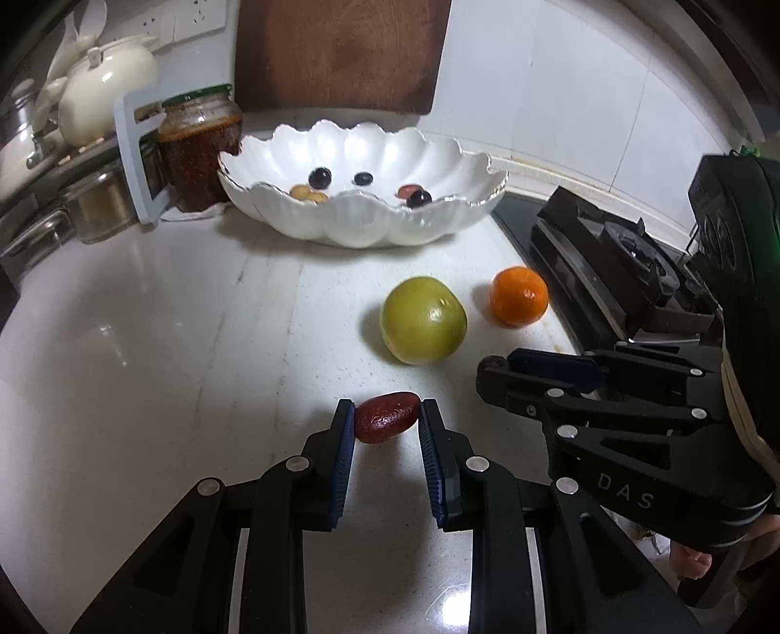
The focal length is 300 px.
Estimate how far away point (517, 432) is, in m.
0.15
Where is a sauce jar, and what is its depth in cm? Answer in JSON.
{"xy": [201, 126], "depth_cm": 20.4}
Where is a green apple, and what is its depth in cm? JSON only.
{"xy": [423, 322], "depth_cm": 14.6}
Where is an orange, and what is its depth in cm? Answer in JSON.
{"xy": [518, 291], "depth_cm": 18.7}
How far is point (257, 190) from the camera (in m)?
0.17
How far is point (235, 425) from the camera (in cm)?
13.7
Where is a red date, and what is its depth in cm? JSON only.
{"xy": [383, 417], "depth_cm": 11.7}
